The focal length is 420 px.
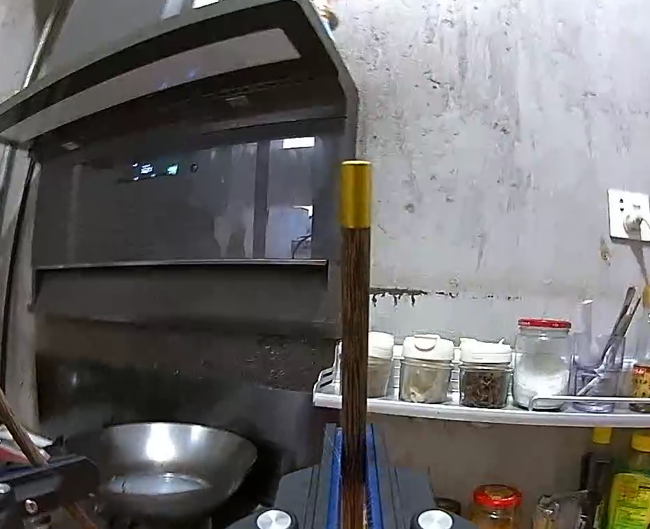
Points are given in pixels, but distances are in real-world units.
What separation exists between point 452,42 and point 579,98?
0.27 meters

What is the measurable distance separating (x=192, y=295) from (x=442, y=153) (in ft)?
1.79

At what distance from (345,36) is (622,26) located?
0.61 meters

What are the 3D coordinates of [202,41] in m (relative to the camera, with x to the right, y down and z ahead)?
(-0.191, -0.352, 0.577)

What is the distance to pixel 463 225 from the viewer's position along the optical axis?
70.7cm

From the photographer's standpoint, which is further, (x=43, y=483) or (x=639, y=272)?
(x=639, y=272)

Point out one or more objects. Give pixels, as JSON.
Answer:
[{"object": "matching chopstick", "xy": [356, 356]}]

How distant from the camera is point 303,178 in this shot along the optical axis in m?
0.74

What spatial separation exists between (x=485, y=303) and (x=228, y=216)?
0.49m

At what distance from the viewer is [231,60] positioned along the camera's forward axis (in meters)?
0.64

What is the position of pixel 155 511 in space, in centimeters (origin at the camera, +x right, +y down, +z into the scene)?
(-24.8, 33.6, 49.2)

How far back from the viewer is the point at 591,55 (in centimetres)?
66.1

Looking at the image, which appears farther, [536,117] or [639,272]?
[536,117]

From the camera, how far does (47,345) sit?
1.01 m

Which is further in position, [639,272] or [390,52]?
[390,52]

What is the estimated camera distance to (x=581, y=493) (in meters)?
0.53

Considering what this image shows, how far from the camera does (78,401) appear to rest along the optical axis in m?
0.94

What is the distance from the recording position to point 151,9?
0.62m
